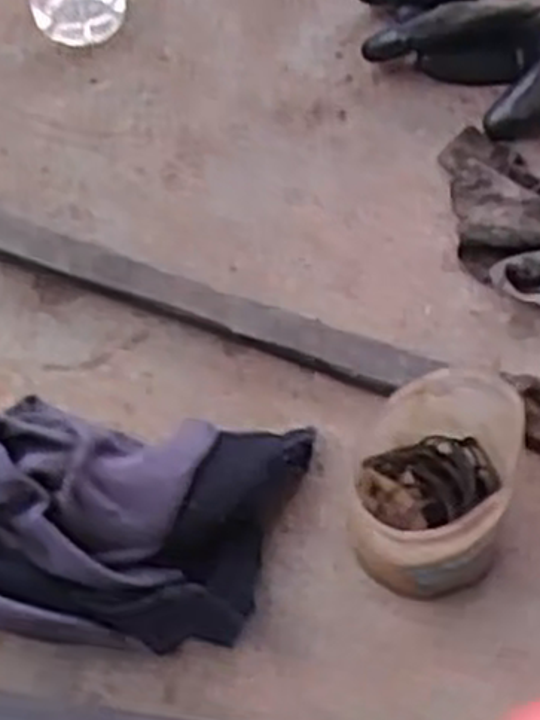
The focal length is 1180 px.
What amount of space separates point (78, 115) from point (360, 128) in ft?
0.564

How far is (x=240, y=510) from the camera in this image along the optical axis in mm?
569

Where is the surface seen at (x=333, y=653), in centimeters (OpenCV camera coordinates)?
(3.1, 13.9, 56.7)

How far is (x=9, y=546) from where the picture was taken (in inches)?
21.64

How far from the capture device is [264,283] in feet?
2.167

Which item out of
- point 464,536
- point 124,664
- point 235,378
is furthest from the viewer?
point 235,378

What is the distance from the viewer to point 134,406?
0.636m

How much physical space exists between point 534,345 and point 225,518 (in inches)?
7.76

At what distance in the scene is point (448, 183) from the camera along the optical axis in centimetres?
69.3

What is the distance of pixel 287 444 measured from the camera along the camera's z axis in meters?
0.589

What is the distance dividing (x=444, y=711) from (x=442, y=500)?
0.323 feet

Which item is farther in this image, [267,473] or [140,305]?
[140,305]

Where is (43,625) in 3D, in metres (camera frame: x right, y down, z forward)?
(-0.100, 0.118, 0.546)

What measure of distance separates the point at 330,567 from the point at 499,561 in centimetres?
8.2

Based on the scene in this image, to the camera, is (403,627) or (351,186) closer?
(403,627)

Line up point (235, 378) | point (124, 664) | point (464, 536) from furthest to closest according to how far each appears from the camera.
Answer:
point (235, 378) > point (124, 664) > point (464, 536)

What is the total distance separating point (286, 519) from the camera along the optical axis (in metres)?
0.598

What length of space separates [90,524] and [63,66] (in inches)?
13.06

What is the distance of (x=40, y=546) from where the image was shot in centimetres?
55.3

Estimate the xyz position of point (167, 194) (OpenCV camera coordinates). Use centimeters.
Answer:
(-5.9, -9.7, 69.9)

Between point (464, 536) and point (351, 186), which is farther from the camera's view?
point (351, 186)

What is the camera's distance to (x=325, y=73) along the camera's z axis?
2.439 feet

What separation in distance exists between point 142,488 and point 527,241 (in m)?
0.256
